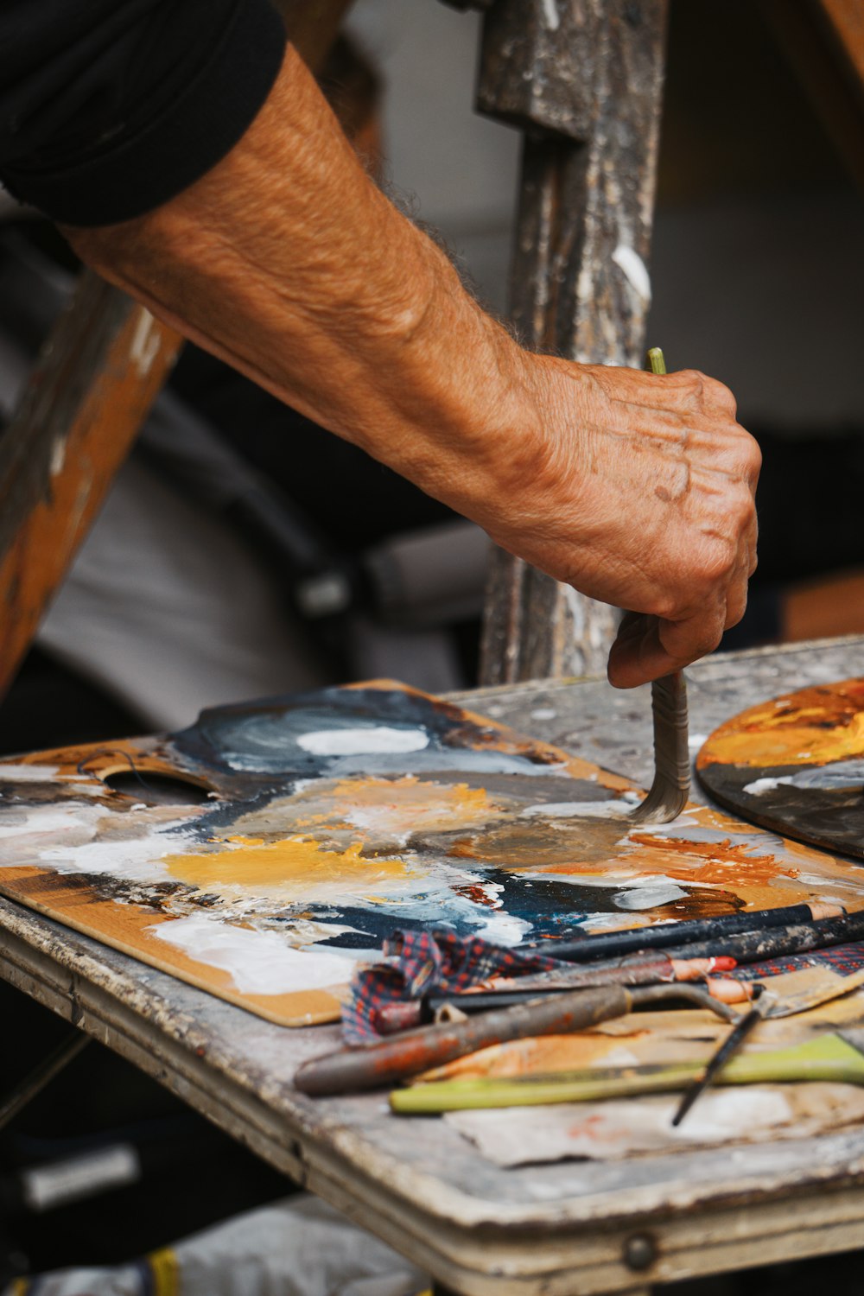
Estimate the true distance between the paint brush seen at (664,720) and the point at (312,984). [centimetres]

26.5 cm.

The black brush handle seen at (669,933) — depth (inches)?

30.3 in.

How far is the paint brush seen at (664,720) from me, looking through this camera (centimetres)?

94.2 cm.

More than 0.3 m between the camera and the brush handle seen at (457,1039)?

Yes.

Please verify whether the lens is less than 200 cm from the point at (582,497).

Yes.

